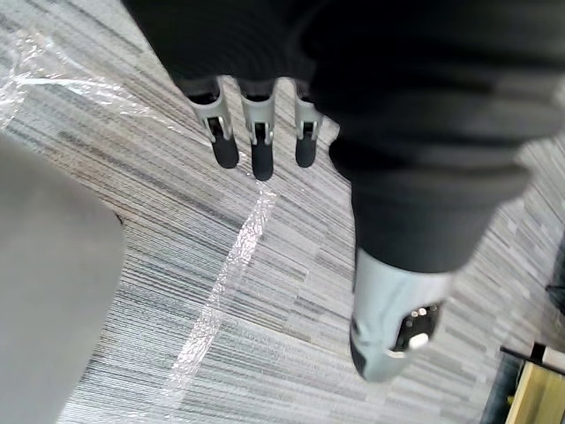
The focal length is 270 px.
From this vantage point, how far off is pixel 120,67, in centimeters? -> 46.9 centimetres
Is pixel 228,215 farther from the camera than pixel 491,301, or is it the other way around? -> pixel 491,301
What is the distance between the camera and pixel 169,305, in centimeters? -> 53.7 centimetres
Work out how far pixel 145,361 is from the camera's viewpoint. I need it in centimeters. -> 52.4 centimetres
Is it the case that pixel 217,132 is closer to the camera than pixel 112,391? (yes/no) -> yes
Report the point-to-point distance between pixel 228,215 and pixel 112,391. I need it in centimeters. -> 39.2 centimetres
